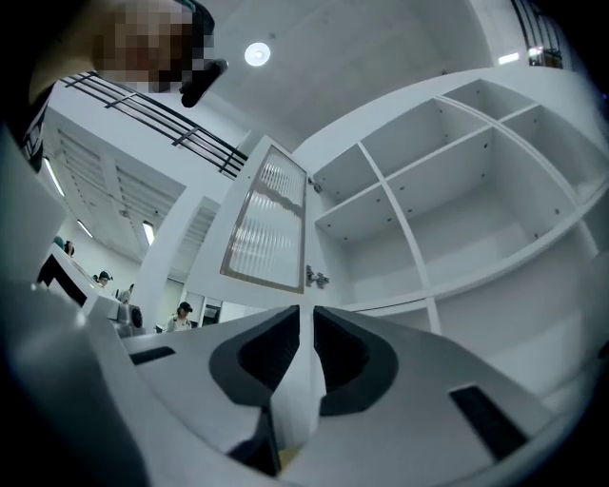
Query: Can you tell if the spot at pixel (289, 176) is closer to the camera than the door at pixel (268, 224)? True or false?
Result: false
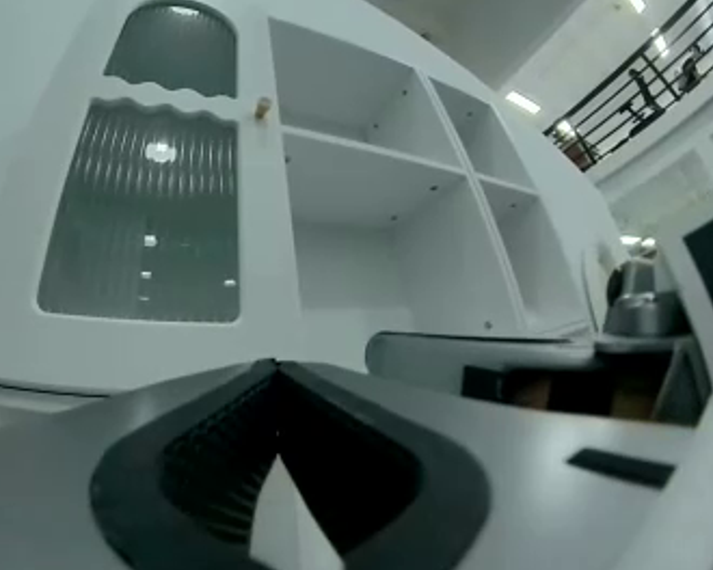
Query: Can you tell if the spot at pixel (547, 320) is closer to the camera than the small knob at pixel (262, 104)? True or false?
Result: false
